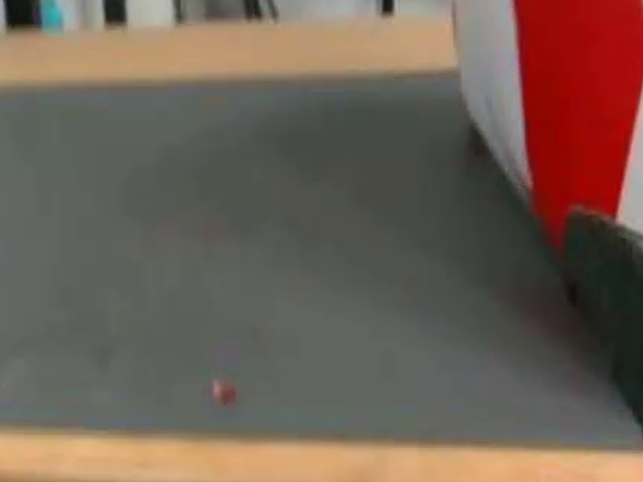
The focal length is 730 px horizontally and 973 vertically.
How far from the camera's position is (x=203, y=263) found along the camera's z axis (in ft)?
1.070

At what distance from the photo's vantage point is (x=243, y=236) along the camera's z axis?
1.147 ft

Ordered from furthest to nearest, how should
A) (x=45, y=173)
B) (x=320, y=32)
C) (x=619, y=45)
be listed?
1. (x=320, y=32)
2. (x=45, y=173)
3. (x=619, y=45)

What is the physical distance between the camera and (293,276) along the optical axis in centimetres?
31.8

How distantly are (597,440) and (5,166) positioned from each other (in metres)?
0.345

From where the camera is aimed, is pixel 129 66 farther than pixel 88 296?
Yes

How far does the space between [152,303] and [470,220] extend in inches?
6.23

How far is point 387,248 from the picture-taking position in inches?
13.39

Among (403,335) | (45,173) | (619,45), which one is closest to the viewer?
(619,45)

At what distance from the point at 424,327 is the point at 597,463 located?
73 millimetres

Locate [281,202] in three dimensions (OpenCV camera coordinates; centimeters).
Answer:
(-2.3, -1.6, 38.3)

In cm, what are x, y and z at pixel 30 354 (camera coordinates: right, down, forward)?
(-11.2, 3.3, 26.6)

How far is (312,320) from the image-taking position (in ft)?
0.950

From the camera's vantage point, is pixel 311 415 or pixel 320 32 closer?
pixel 311 415

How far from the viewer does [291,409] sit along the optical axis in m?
0.247

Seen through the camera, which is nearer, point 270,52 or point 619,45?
point 619,45

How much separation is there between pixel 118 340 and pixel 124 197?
12.6cm

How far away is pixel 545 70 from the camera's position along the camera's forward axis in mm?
251

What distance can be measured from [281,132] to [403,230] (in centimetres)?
14.7

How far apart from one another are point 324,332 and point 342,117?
9.23 inches

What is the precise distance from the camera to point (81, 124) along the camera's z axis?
0.494 meters

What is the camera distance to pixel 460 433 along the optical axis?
240 millimetres

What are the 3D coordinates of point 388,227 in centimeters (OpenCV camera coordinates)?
(3.0, -0.5, 35.8)
